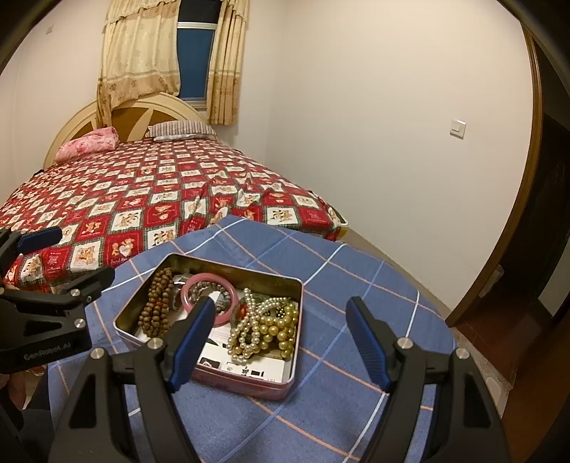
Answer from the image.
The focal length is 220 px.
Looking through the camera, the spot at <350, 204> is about 1570 mm away.
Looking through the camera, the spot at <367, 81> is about 1112 mm away.
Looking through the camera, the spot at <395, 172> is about 1175 mm away.
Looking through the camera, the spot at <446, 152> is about 844 mm away.
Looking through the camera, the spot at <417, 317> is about 288 mm away.
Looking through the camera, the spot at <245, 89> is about 1929 mm away.
